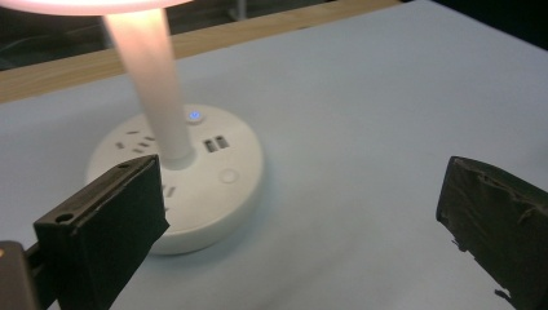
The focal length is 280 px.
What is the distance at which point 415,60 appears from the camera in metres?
0.353

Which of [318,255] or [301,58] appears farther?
[301,58]

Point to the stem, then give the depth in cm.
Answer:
(151, 83), 13.4 cm

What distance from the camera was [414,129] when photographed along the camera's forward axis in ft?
0.882

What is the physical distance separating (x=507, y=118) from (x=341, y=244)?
245 mm

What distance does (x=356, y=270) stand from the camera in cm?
17.8

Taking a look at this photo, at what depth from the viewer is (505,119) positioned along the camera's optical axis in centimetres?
28.9

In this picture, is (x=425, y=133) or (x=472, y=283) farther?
(x=425, y=133)

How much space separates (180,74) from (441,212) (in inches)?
11.00

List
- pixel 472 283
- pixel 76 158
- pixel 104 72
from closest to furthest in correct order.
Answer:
pixel 472 283 → pixel 76 158 → pixel 104 72

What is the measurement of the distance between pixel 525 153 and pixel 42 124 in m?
0.434

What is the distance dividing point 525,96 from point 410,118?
161 millimetres

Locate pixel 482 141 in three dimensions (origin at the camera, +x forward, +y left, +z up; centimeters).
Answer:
(26.5, -19.9, 1.3)

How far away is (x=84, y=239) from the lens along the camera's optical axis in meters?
0.059

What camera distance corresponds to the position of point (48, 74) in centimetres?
30.2

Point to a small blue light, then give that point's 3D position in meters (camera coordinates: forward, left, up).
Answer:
(194, 116), at (0.213, 0.060, 0.029)

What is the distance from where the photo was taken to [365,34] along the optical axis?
387 millimetres

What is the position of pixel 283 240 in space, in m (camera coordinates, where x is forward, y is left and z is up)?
(0.187, -0.006, -0.057)

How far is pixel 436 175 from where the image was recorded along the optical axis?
23.4 centimetres
